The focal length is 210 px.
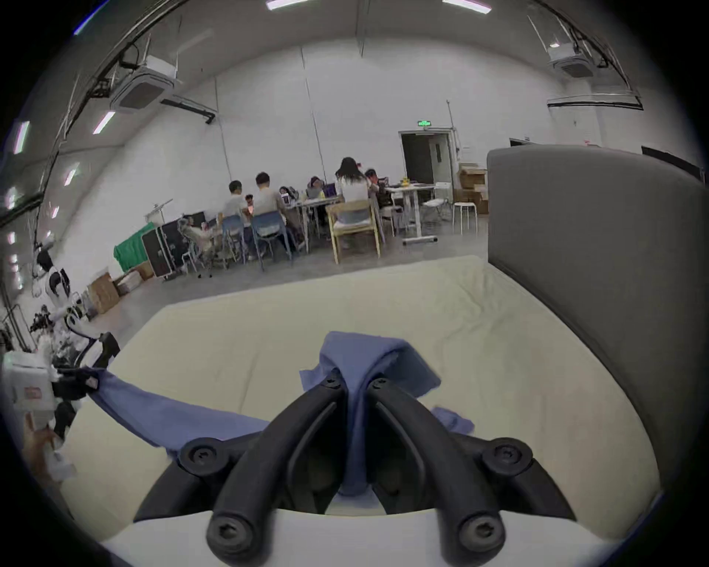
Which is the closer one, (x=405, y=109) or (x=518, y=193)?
(x=518, y=193)

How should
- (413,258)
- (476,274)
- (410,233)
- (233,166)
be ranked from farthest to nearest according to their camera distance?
(233,166) > (410,233) > (413,258) > (476,274)

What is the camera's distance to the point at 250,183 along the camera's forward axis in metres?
4.821

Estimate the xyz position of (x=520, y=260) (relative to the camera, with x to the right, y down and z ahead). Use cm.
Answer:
(61.7, -8.6, 62.1)

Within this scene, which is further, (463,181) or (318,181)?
(463,181)

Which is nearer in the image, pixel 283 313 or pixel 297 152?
pixel 283 313

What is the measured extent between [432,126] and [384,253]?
453.4 centimetres

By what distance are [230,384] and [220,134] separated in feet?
21.678

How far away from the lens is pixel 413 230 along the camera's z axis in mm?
3463

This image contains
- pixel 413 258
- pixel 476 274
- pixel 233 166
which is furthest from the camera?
pixel 233 166

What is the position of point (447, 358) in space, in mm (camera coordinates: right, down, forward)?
(222, 180, 453)

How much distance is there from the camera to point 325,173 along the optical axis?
4.875 meters

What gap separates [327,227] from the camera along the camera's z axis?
419.3cm

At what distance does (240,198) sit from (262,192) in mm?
722

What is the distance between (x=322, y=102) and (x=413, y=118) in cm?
236.1

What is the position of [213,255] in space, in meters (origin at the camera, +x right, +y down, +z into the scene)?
(-2.678, -0.531, 3.422)

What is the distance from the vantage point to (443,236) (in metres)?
2.913

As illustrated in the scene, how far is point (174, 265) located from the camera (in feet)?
12.254

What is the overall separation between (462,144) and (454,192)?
4.891 ft

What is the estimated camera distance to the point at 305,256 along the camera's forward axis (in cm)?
309.1

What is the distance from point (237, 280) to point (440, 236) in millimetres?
3015

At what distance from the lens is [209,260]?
3.329 metres

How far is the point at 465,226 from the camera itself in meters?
3.314
